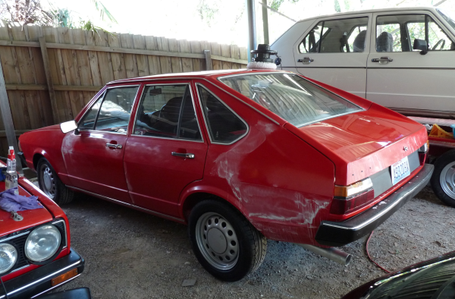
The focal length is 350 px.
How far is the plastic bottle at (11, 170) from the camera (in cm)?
229.3
